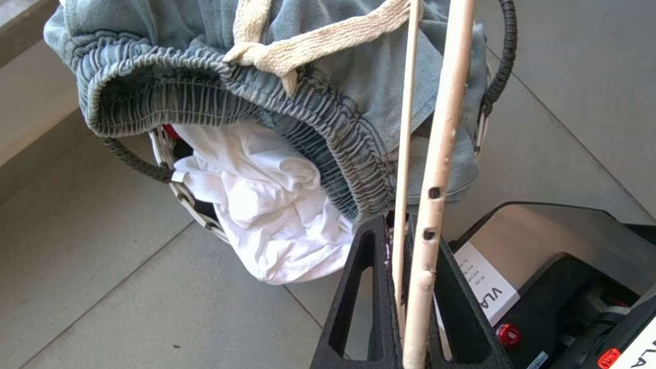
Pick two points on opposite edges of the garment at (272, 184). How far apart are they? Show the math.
True span ≈ 10.8 cm
Edges: (222, 226), (304, 158)
Span in pixels = √((304 − 222)² + (226 − 158)²) = 107 px
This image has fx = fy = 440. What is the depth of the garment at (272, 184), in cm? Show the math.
Depth = focal length × true span ÷ span in pixels = 440 × 10.8 ÷ 107 = 44.4 cm
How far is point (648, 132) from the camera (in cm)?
87.6
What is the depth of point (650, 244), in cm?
59.8
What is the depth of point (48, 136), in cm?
73.4
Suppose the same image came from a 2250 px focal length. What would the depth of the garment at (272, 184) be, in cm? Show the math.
Depth = focal length × true span ÷ span in pixels = 2250 × 10.8 ÷ 107 = 227.1 cm
